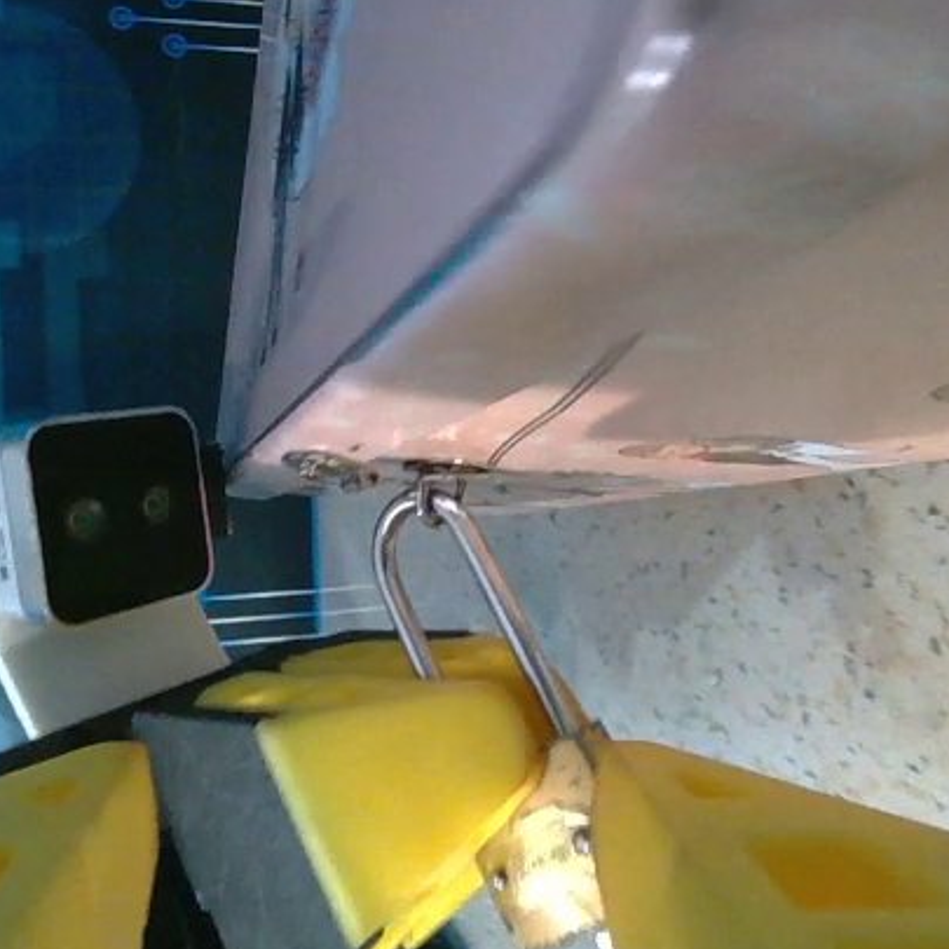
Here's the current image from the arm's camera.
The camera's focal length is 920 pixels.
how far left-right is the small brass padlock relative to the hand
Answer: 0.9 inches right
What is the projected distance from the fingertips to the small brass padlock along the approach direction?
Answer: 0.6 inches
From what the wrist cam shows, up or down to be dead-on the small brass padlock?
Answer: down
